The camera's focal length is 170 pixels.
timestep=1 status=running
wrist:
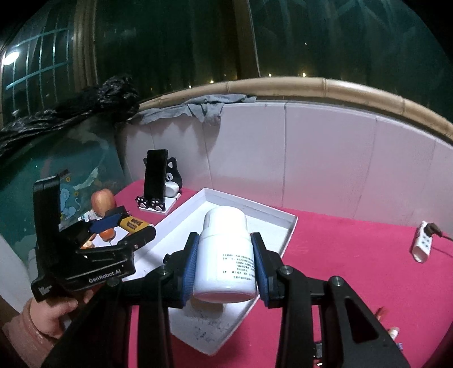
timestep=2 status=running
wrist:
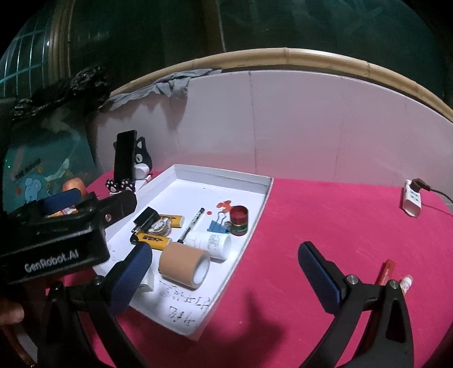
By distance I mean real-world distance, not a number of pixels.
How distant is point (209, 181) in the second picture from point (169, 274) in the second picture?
24.7 cm.
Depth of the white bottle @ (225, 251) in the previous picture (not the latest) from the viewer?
9.1 cm.
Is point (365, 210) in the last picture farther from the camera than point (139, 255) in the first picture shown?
No.
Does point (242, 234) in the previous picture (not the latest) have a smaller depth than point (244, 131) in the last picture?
Yes.
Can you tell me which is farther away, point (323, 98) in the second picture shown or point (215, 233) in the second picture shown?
Point (323, 98) in the second picture shown.
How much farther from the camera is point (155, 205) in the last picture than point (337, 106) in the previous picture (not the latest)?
9.3 cm.
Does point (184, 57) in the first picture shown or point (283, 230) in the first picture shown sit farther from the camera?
Point (184, 57) in the first picture shown.
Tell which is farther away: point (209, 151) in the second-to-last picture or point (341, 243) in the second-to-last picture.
Point (209, 151) in the second-to-last picture.
